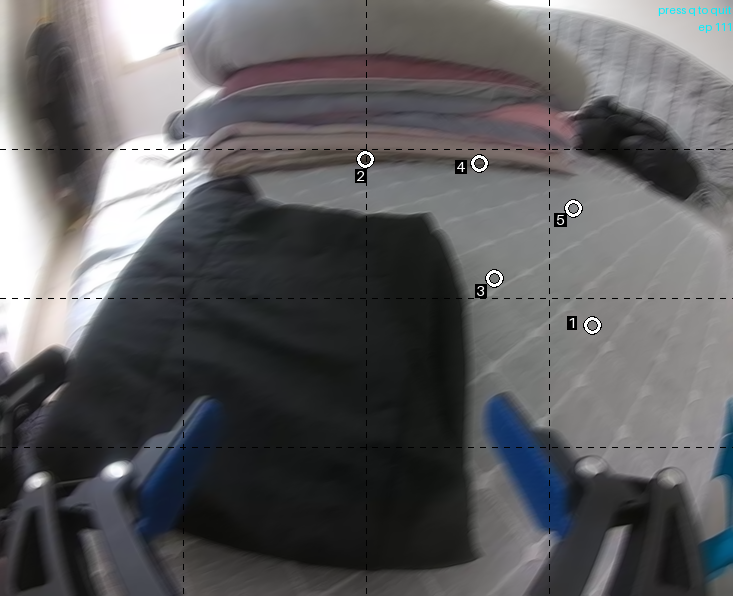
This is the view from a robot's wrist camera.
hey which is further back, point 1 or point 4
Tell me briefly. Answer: From the camera's viewpoint, the farther of point 1 and point 4 is point 4.
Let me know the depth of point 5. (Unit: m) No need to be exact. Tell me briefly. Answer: Point 5 sits 0.51 meters from the camera.
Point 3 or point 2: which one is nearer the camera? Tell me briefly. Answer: Of point 3 and point 2, the one in front from the camera's view is point 3.
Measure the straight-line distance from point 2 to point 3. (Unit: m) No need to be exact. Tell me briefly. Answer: Point 3 lies at a distance from point 2 of about 0.41 meters.
